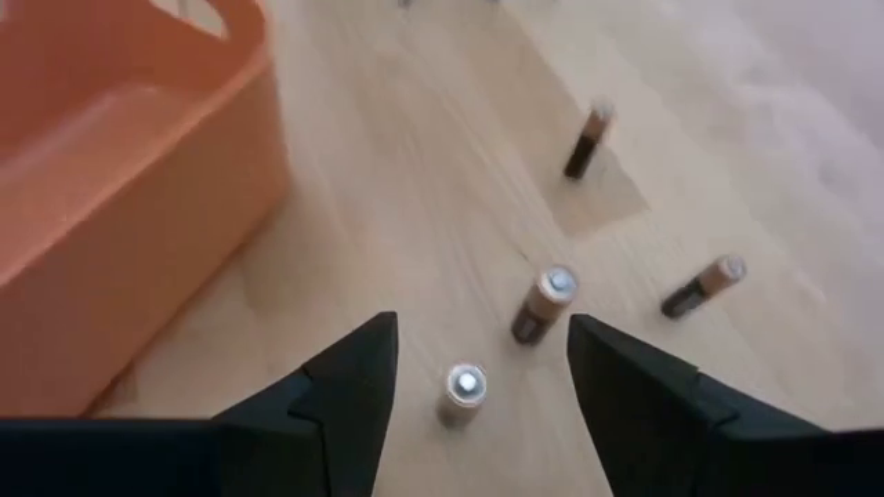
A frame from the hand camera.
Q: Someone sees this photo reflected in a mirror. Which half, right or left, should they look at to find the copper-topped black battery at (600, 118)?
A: Left
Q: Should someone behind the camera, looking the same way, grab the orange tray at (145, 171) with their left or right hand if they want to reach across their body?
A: Right
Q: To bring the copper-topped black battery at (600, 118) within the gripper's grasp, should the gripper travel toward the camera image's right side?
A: Yes
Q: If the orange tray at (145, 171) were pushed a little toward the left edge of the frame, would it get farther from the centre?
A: Yes
